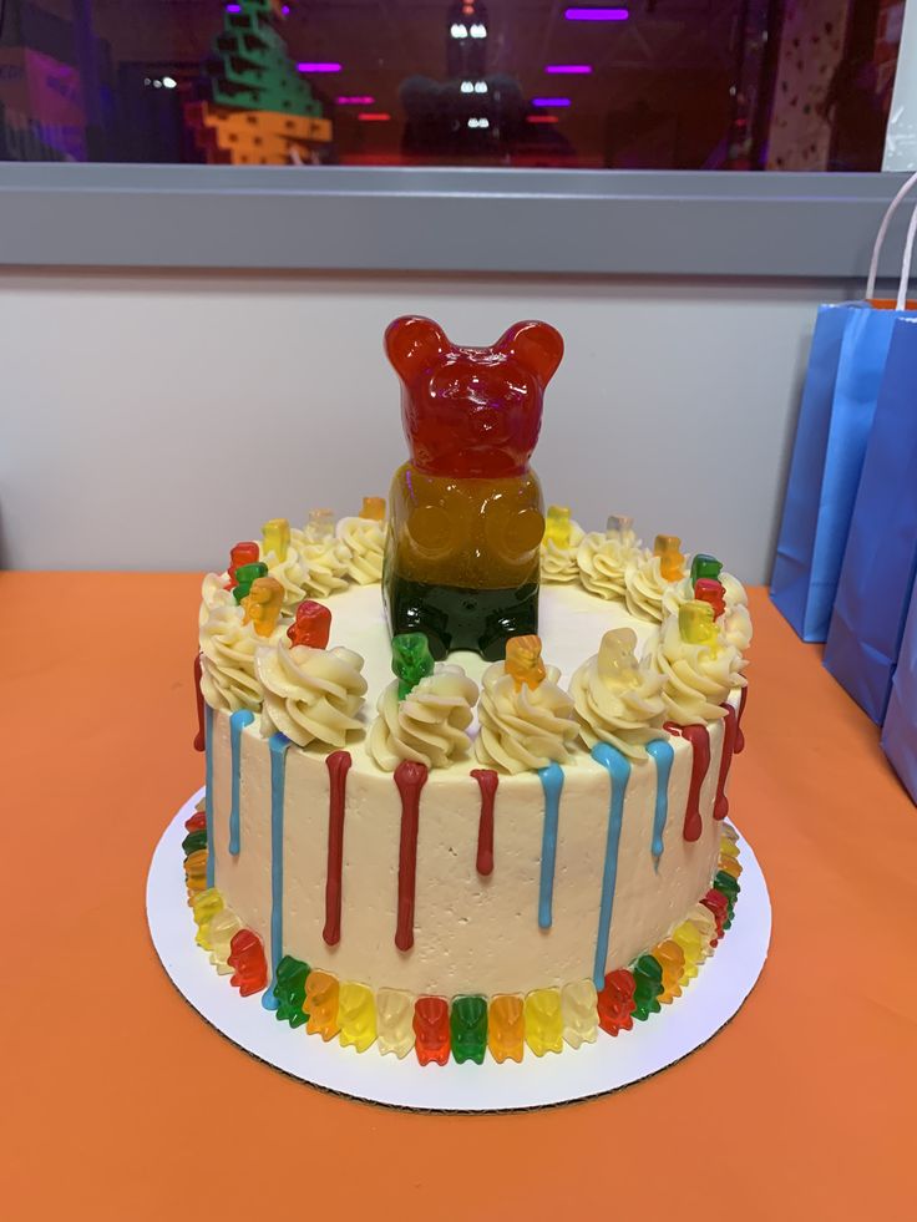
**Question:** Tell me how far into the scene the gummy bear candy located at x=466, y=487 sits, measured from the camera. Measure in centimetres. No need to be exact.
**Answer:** Estimated at 60 centimetres.

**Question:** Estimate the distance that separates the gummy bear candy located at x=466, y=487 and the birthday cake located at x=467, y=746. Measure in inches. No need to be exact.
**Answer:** I get 5 inches.

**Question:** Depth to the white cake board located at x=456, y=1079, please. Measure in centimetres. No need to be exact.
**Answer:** It's about 53 centimetres away.

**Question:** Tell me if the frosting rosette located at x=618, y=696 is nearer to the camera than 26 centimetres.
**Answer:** no

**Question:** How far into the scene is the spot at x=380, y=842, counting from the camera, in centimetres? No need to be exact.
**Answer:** The spot at x=380, y=842 sits about 53 centimetres away.

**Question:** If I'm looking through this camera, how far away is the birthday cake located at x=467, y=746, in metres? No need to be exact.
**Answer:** Roughly 0.54 metres from the viewpoint.

